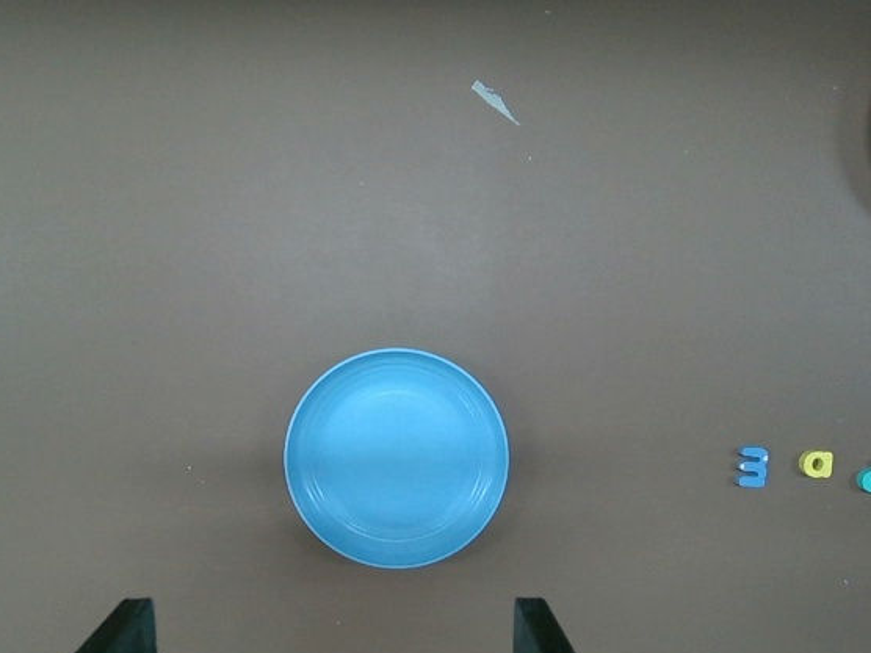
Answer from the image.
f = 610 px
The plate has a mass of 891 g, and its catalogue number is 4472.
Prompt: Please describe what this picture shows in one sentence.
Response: The picture shows a round blue plate on a plain greyish-brown surface, with a few small colourful pieces, some shaped like characters, at the right and two dark gripper fingers at the bottom edge.

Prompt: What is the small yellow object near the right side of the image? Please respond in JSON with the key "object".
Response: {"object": "a small yellow piece shaped like the letter a"}

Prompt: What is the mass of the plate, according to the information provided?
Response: 891 g

Prompt: In this picture, how far from the camera is the blue plate near (397, 458)?
Response: 55.2 cm.

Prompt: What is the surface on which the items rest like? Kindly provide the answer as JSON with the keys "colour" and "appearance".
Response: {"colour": "greyish brown", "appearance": "plain and flat, with a few small specks"}

Prompt: Check whether the end effector's approach axis comes within 2 cm of the blue plate near (397, 458). True or false?
Response: False.

